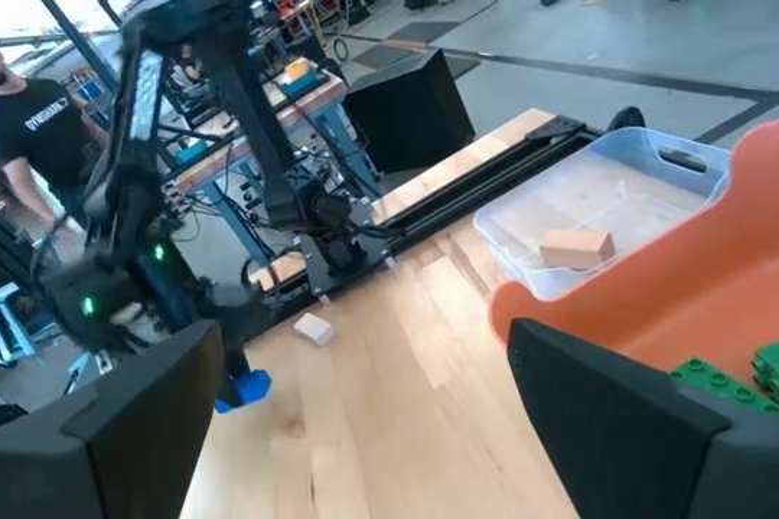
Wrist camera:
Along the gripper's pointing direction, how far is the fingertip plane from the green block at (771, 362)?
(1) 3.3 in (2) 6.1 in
2

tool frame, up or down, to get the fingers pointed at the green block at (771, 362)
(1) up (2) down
2

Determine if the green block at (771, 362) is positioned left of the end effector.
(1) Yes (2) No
2

